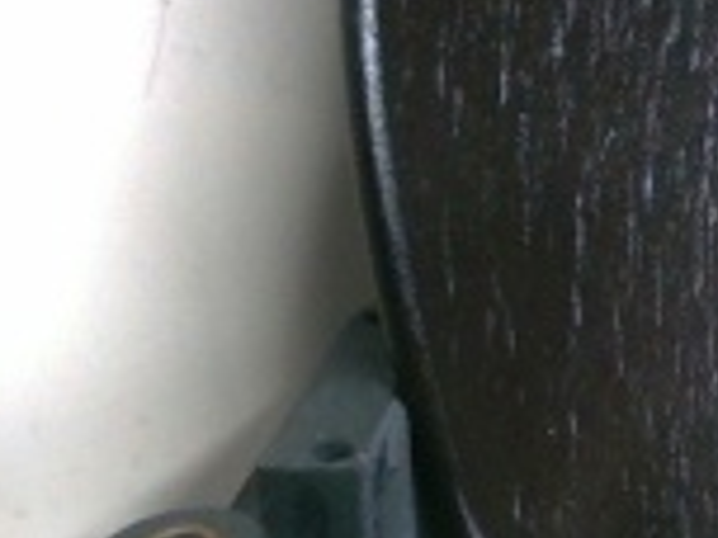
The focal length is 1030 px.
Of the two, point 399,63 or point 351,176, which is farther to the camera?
point 351,176

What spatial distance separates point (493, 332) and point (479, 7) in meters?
0.03

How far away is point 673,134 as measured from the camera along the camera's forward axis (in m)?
0.12

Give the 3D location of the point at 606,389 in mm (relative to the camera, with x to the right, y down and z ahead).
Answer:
(24, 12, 98)

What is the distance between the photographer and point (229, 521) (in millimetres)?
69

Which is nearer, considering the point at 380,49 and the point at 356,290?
the point at 380,49

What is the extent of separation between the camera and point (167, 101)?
0.10 metres

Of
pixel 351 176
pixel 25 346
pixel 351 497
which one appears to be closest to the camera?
pixel 351 497

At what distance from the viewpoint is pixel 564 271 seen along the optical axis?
0.10 metres

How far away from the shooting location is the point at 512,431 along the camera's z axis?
89 millimetres

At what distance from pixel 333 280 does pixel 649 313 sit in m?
0.03

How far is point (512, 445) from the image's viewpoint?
0.290 ft

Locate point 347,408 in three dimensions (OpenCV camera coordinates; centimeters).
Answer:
(-0.1, 1.0, 7.6)

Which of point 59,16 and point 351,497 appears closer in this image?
point 351,497

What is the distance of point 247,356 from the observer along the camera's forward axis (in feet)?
0.33

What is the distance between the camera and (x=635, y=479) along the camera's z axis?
3.95 inches

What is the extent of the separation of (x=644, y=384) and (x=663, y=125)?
0.100ft

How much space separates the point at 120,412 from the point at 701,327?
0.07 meters

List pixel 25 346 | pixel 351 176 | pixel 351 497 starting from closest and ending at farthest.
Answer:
1. pixel 351 497
2. pixel 25 346
3. pixel 351 176

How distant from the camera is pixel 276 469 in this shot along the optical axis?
0.07 metres

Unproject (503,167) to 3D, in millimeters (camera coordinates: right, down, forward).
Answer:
(13, -9, 92)
